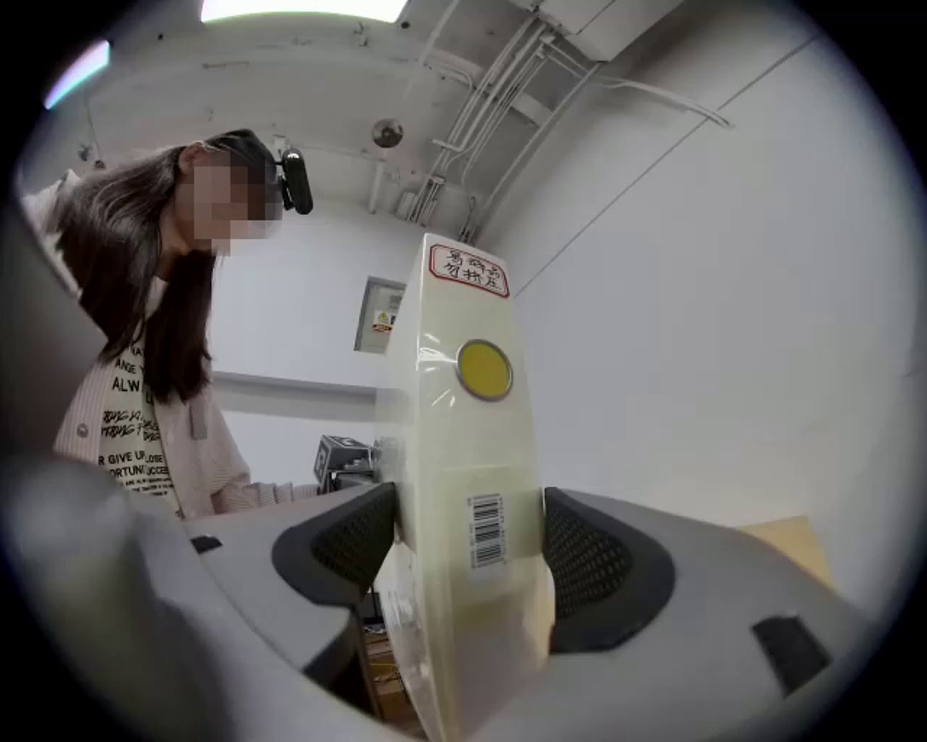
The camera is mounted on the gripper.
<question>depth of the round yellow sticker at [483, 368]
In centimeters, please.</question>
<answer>About 10 cm from the camera.</answer>
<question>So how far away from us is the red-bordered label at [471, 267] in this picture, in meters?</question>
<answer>Roughly 0.11 m from the viewpoint.</answer>
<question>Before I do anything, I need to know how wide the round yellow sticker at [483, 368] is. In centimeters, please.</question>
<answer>Around 3 cm, I'd say.</answer>
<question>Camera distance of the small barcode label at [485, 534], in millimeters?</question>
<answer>It's about 82 mm away.</answer>
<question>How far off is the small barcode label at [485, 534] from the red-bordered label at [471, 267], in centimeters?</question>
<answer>The distance is about 13 cm.</answer>
